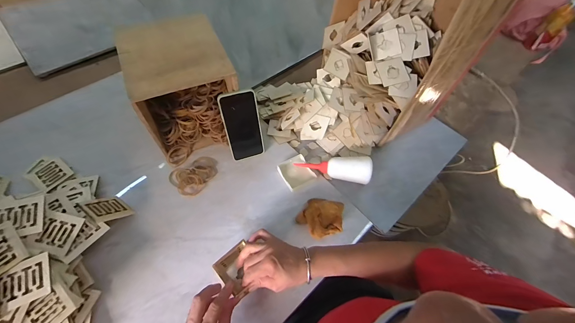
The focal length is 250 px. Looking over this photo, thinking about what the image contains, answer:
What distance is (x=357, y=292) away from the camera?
0.535m

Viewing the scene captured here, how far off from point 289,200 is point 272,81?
1.428ft

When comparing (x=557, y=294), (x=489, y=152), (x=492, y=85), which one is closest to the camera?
(x=492, y=85)

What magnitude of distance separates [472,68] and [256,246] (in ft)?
3.028

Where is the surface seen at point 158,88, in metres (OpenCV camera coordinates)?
(-0.242, -0.136, 0.474)

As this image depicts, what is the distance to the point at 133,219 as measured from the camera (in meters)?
0.538

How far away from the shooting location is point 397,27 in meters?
0.581

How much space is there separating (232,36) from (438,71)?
68.5 cm

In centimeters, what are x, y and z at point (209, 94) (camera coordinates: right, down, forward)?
(-18.3, -15.9, 59.4)

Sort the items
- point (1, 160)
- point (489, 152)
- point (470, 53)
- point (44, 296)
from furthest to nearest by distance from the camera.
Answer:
point (489, 152) → point (1, 160) → point (470, 53) → point (44, 296)

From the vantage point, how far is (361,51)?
65.8 centimetres

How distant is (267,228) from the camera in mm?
551

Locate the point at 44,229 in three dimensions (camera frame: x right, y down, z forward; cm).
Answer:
(-42.2, 11.9, 44.0)

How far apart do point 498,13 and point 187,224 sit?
713mm

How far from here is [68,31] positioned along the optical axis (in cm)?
82.4

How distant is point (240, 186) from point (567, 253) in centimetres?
158.2

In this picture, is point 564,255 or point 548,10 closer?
point 548,10

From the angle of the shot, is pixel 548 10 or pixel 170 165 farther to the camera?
pixel 548 10

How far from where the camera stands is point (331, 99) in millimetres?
635

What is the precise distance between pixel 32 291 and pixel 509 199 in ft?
5.912

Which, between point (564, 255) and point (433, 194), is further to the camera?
point (564, 255)

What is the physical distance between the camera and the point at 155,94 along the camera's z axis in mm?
470

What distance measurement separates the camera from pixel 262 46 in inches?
34.31
